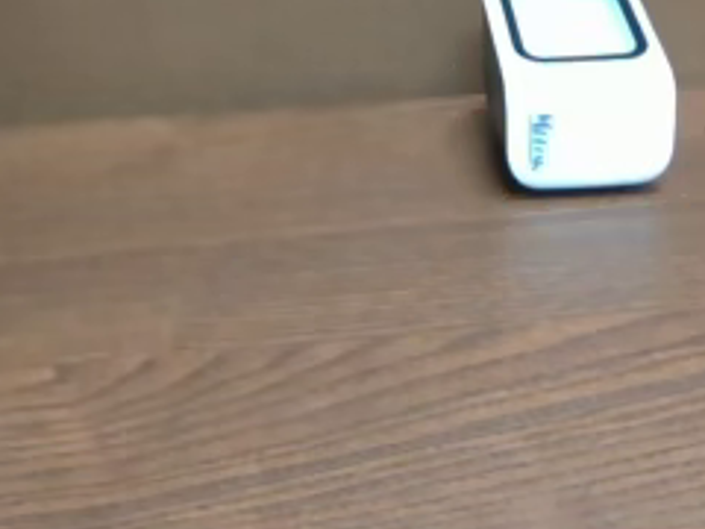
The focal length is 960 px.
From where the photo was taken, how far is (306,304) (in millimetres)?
432

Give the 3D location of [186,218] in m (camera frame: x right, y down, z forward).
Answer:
(-0.085, -0.024, 0.503)

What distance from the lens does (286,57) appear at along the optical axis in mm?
613

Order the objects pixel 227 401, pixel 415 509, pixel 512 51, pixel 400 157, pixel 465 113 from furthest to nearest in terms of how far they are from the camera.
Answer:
pixel 465 113 → pixel 400 157 → pixel 512 51 → pixel 227 401 → pixel 415 509

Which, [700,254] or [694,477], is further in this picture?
[700,254]

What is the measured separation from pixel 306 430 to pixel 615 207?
0.721 ft

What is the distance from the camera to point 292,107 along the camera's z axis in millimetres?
618

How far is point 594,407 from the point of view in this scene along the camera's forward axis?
36.4cm

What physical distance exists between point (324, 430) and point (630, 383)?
0.121 meters

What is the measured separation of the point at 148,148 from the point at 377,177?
0.144 metres

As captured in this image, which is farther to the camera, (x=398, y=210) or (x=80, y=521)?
(x=398, y=210)

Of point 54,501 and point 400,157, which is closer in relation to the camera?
point 54,501

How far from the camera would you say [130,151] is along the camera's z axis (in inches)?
22.71

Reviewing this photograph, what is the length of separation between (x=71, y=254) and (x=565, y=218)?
247 mm

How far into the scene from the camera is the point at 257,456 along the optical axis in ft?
1.154

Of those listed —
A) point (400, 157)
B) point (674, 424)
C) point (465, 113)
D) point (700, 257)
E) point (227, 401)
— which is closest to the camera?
point (674, 424)

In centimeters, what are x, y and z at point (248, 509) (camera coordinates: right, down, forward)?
(-3.5, 8.3, 33.0)

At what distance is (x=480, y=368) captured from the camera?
386mm

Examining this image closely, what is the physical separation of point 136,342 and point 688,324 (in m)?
0.236

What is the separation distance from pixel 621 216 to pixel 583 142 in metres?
0.043

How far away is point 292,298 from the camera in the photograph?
17.11 inches

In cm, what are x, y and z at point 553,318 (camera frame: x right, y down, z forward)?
(8.7, 2.3, 41.1)

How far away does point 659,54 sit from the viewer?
492mm
